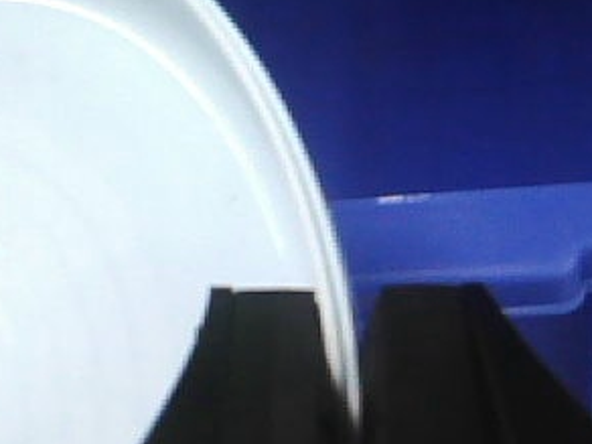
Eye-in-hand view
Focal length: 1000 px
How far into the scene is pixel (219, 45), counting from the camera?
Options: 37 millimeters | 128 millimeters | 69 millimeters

128 millimeters

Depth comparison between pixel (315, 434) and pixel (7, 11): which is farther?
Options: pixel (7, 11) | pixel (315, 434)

pixel (7, 11)

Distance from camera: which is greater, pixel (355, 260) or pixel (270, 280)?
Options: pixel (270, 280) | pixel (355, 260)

pixel (355, 260)

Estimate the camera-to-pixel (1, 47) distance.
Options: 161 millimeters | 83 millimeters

161 millimeters

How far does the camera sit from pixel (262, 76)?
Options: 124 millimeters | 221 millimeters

124 millimeters

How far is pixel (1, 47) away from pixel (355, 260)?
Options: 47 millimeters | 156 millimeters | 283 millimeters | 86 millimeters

86 millimeters

